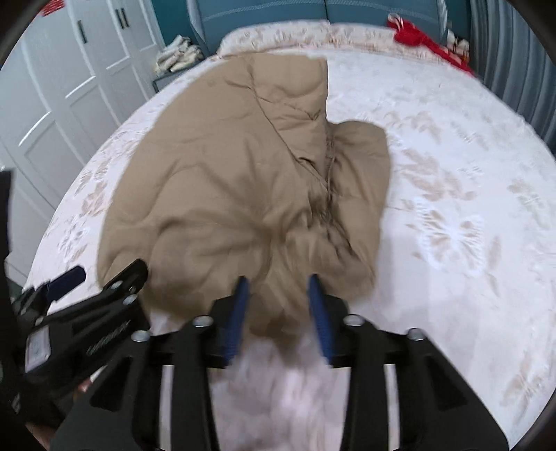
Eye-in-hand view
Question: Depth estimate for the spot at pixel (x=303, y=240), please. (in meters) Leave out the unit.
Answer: 0.130

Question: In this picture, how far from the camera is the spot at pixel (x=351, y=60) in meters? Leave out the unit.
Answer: 0.606

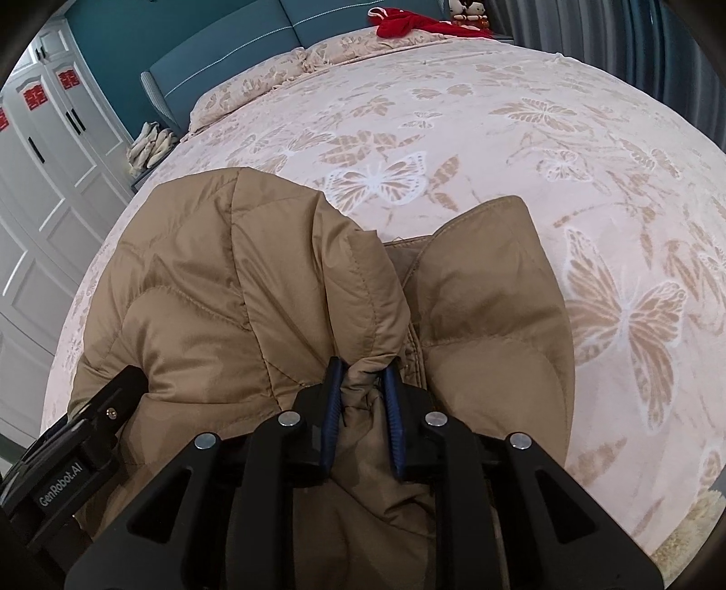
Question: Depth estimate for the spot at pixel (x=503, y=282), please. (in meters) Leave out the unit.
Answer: 0.105

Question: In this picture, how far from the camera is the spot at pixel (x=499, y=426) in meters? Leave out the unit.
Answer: 0.081

